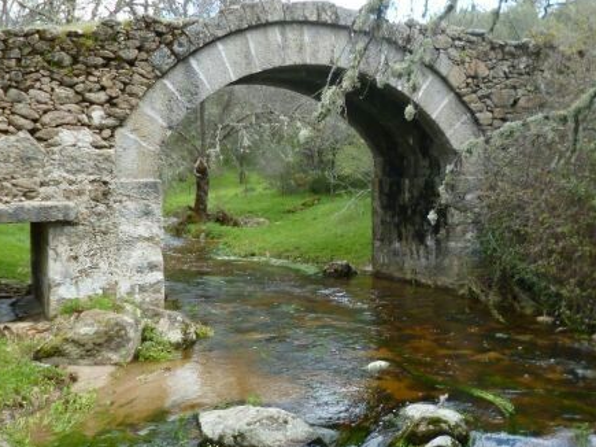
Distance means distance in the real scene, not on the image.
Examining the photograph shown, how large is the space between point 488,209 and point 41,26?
523 centimetres

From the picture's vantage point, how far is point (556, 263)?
7.36m

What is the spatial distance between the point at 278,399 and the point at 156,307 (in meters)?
2.72

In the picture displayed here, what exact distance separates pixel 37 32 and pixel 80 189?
5.10ft

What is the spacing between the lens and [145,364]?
20.9ft

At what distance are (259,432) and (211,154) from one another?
12.1 m

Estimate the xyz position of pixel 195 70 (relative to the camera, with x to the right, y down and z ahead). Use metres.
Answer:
(-1.06, -1.60, 7.70)

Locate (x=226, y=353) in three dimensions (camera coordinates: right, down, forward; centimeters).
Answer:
(-63, 115, 673)

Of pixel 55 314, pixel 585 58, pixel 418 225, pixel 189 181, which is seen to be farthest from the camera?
pixel 189 181

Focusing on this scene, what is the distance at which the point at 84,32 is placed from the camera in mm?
7294

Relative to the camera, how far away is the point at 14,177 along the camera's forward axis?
7153 millimetres

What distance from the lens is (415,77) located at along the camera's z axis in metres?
2.88

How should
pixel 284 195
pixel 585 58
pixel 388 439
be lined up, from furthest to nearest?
pixel 284 195
pixel 585 58
pixel 388 439

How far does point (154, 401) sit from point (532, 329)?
159 inches

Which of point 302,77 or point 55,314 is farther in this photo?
point 302,77

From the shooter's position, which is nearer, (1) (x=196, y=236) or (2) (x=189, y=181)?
(1) (x=196, y=236)

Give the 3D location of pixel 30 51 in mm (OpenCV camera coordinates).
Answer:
(-2527, -1641, 7132)

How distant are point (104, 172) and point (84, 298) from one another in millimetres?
1241

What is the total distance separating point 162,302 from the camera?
7.76m

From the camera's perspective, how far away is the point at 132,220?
7.56 metres

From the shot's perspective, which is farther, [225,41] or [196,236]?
[196,236]

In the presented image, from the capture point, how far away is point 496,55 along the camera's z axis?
9.15 m

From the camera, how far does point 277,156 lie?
896 inches
